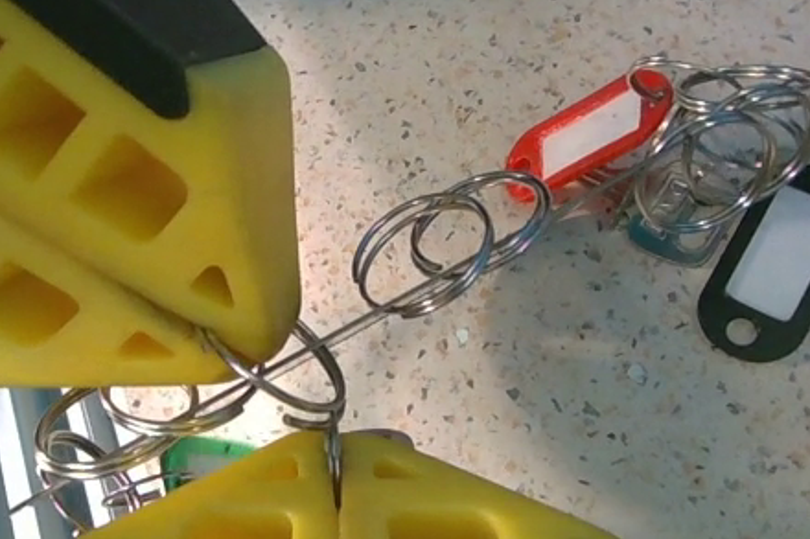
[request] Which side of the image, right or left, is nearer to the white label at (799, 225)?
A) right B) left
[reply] A
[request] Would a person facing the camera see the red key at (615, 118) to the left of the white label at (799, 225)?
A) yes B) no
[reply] B
